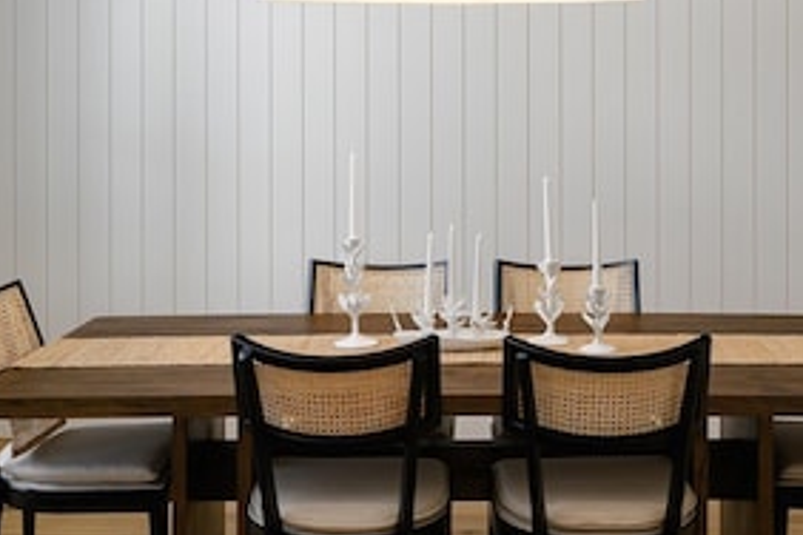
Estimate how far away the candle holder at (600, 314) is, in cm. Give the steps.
Edge pixels: (595, 282), (599, 354)
Real size ≈ 18.1 cm
Size in pixels = √((599 - 595)² + (354 - 282)²) = 72 px
Focal length ≈ 1400 px
Distance from the camera = focal length × real size / size in pixels = 1400 × 18.1 / 72 = 351.9 cm
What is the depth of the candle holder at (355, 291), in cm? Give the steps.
Edge pixels: (355, 233), (355, 349)
Real size ≈ 29.6 cm
Size in pixels = 349 - 233 = 116 px
Distance from the camera = focal length × real size / size in pixels = 1400 × 29.6 / 116 = 357.2 cm
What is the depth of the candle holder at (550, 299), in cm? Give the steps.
Edge pixels: (547, 254), (549, 345)
Real size ≈ 23.2 cm
Size in pixels = √((549 - 547)² + (345 - 254)²) = 91 px
Distance from the camera = focal length × real size / size in pixels = 1400 × 23.2 / 91 = 356.9 cm
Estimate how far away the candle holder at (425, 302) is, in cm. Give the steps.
Edge pixels: (426, 260), (426, 335)
Real size ≈ 19.8 cm
Size in pixels = 335 - 260 = 75 px
Distance from the camera = focal length × real size / size in pixels = 1400 × 19.8 / 75 = 369.6 cm
